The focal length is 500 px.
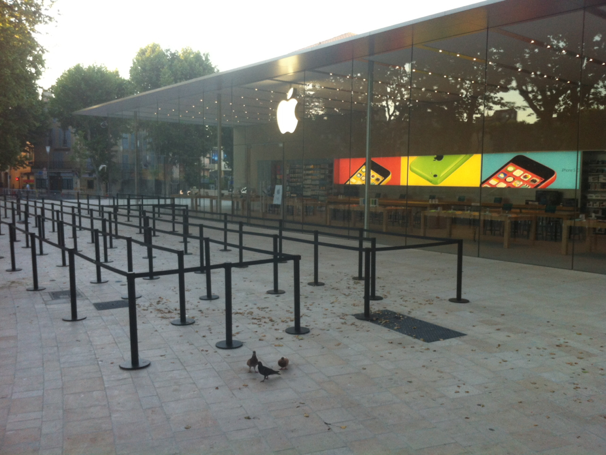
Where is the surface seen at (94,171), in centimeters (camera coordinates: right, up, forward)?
(-1603, 432, 3802)

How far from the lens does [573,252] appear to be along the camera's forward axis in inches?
422

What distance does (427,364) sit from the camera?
5.11m

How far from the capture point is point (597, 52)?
33.8 feet

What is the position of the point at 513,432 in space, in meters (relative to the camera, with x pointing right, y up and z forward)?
(1.59, -1.54, 3.73)

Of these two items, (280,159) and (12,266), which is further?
(280,159)

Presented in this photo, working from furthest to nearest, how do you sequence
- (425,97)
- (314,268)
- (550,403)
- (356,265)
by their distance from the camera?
(425,97) → (356,265) → (314,268) → (550,403)

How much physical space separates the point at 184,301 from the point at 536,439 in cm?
436

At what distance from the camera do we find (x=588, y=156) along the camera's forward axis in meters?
10.5

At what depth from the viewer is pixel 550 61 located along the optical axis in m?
11.4

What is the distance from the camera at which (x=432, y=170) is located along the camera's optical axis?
13439 millimetres

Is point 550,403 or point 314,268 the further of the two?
point 314,268

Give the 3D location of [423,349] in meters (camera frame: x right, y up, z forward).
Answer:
(1.35, -1.37, 5.54)

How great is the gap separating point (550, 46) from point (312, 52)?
5.75m

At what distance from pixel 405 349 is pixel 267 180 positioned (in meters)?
13.2

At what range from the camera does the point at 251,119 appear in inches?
742

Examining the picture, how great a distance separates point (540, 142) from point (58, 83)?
135 ft

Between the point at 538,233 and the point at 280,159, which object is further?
the point at 280,159

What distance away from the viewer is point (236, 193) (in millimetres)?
19436

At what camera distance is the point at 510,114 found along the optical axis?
11.9 m

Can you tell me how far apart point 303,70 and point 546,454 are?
46.9ft

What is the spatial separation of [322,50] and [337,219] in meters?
5.22

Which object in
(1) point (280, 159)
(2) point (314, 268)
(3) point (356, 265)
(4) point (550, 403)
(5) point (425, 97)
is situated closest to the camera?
(4) point (550, 403)
